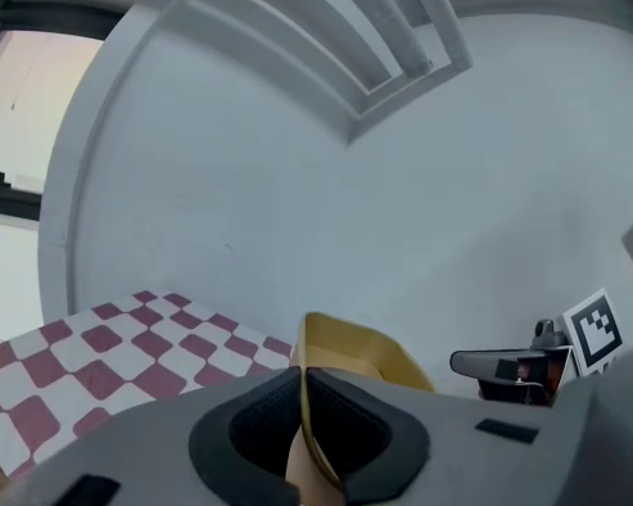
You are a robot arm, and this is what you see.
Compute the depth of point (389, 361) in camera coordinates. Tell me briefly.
Around 0.18 m.

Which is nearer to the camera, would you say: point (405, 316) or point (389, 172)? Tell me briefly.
Point (405, 316) is the nearer one.

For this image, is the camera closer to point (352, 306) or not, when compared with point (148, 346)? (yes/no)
no

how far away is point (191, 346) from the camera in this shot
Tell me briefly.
Looks like 0.36 m.

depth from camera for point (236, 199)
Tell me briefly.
About 0.66 m.

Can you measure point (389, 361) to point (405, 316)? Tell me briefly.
The distance is about 0.47 m.

